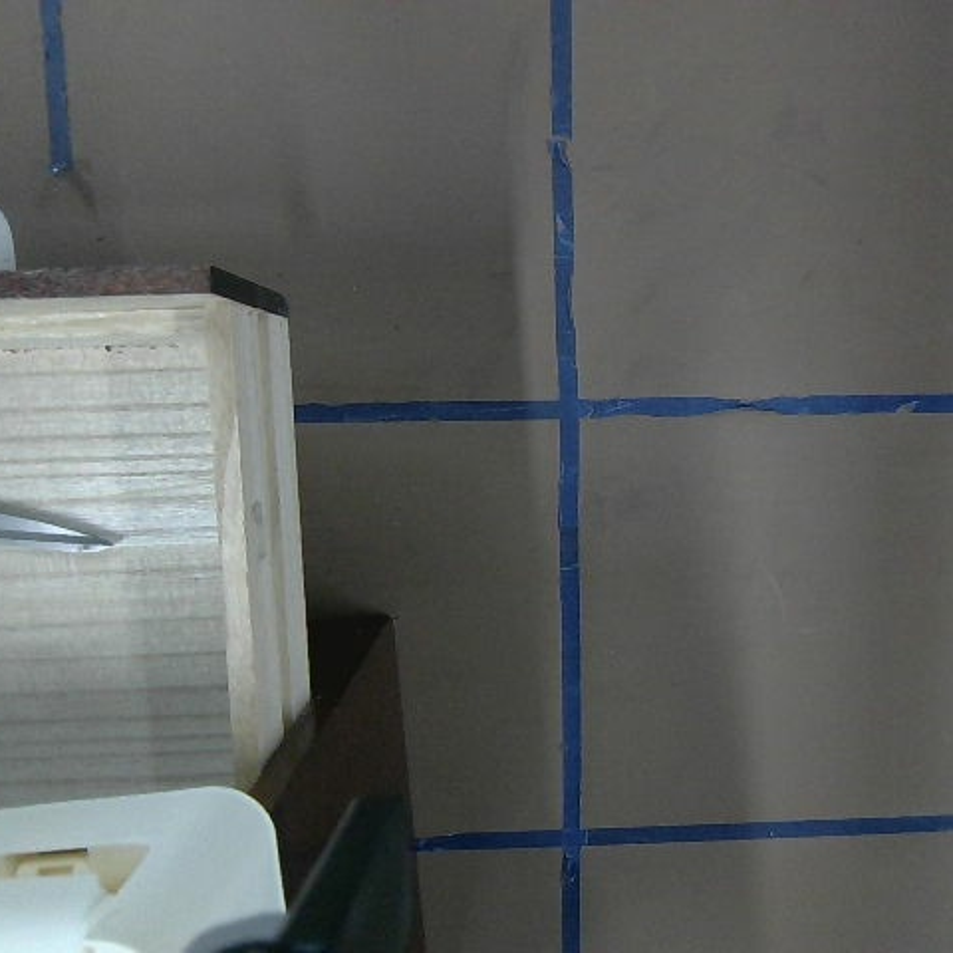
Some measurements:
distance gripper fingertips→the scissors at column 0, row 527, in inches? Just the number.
12.5

